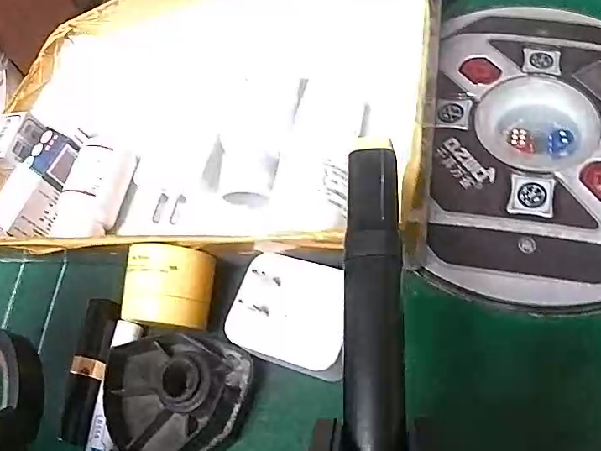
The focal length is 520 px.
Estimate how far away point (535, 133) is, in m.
0.229
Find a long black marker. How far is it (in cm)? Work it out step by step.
Location: (373, 372)
Endpoints: (342, 419), (405, 418)
Span in the image = sqrt((405 - 342)**2 + (419 - 418)**2) = 63 px
True span ~ 1.5 cm
Depth = focal length * true span / span in the image = 520 * 1.5 / 63 = 12.4 cm
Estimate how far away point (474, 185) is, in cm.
22.5
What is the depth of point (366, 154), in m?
0.135
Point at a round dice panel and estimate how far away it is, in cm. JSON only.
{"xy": [564, 145], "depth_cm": 22.4}
